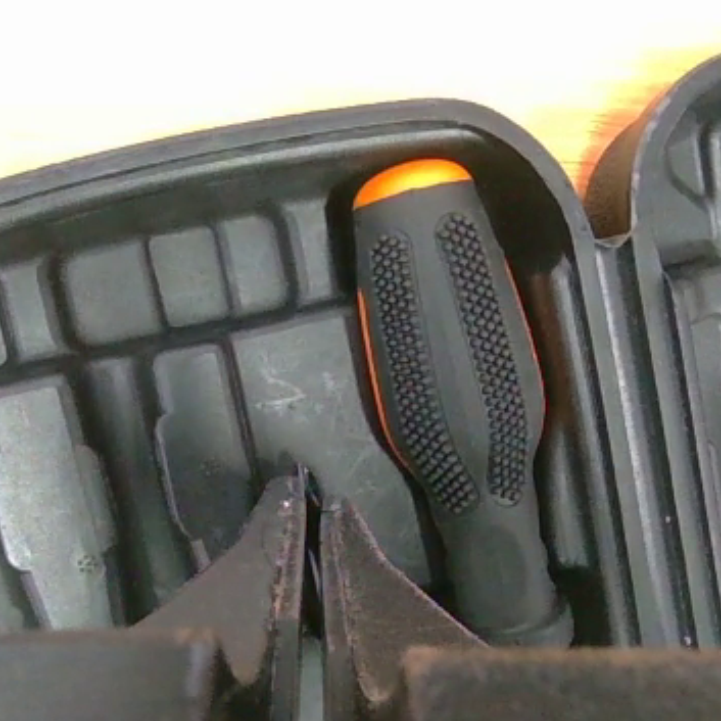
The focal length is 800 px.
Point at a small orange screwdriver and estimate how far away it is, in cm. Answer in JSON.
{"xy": [448, 340], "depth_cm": 13.2}
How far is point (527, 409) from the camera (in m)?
0.137
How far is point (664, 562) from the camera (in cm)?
14.1
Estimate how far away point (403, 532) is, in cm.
14.9
